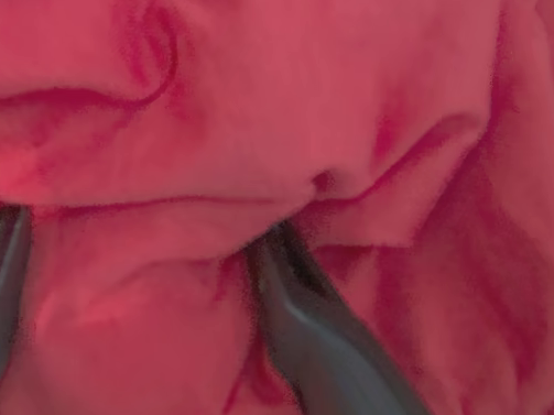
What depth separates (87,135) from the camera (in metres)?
0.082

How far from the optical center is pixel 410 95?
97 mm

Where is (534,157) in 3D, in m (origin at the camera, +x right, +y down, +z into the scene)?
(0.043, -0.009, 0.106)

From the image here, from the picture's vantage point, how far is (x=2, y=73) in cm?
7.0

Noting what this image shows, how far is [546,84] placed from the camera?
0.353 ft

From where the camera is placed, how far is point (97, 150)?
82 mm

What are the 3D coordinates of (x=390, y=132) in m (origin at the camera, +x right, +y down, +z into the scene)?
(0.018, -0.012, 0.097)

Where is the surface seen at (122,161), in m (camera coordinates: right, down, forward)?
(-0.024, -0.007, 0.082)

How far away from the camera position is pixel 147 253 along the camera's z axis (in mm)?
88

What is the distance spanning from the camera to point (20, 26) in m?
0.071

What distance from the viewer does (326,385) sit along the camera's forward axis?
81 millimetres

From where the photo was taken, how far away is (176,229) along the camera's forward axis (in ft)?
0.290
